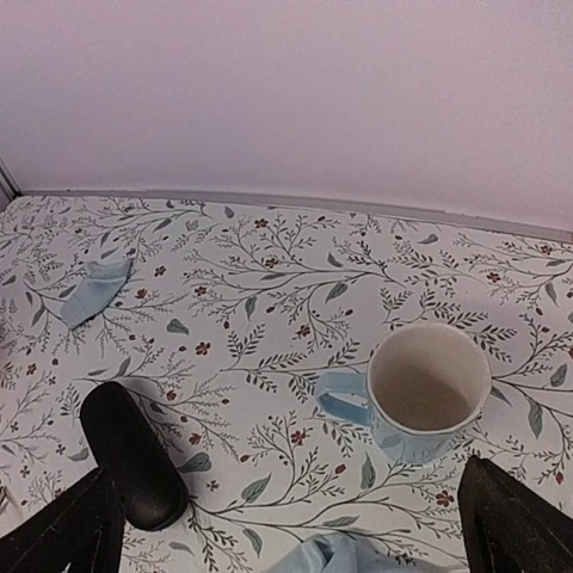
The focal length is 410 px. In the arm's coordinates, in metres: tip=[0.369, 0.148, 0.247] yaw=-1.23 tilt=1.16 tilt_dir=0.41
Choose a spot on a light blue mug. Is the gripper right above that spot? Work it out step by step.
Light blue mug: at (423, 388)
Going straight down, the gripper lands at: (337, 547)
Gap right in the picture ≈ 0.077 m
Gap up in the picture ≈ 0.112 m
Picture right, in the arm's axes = (cos(yaw), sin(yaw)) = (cos(-1.23), sin(-1.23)) = (0.334, -0.942)
Picture up, in the arm's axes = (-sin(yaw), cos(yaw)) = (0.942, 0.334)
Move = gap right × picture right + gap up × picture up = 0.077 × (0.334, -0.942) + 0.112 × (0.942, 0.334) = (0.131, -0.035) m
Goal = tip + move = (0.369, 0.148) + (0.131, -0.035) = (0.500, 0.113) m
Distance to move = √(0.131² + (-0.035)²) = 0.136 m
Lined up (within 0.02 m)? 0.136 ≥ 0.02, so no
